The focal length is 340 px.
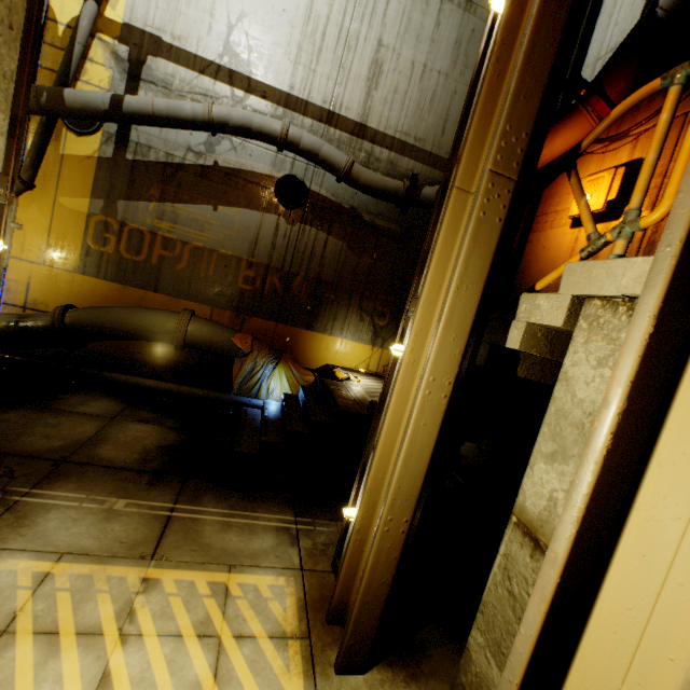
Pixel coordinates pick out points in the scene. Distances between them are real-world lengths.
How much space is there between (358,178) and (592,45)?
4443mm

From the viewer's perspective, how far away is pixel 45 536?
330 cm

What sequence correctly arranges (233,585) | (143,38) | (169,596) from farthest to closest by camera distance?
(143,38) → (233,585) → (169,596)

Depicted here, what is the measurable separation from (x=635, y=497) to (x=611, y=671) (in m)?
0.58

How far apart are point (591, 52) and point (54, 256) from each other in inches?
438

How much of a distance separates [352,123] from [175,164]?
174 inches

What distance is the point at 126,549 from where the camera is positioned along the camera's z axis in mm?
3396

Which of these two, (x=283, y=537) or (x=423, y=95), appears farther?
(x=423, y=95)

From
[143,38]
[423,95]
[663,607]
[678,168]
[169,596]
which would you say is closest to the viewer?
[663,607]

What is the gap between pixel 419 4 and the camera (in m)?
8.59

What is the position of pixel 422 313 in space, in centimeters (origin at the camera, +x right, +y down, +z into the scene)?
(64, -26, 287)

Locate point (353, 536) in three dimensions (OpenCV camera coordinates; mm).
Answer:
(72, 1713, 3088)

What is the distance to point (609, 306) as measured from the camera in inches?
88.0

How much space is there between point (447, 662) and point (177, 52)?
450 inches

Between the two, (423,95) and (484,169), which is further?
(423,95)

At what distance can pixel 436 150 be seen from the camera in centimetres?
927

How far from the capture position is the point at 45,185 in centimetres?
758

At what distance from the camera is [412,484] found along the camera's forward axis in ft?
8.61

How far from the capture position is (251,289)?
886cm

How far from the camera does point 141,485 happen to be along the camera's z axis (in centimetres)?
438

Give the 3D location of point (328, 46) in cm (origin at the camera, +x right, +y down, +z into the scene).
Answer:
(-40, -718, 830)

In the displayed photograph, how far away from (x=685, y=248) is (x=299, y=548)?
14.2 ft

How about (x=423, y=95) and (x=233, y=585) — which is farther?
(x=423, y=95)
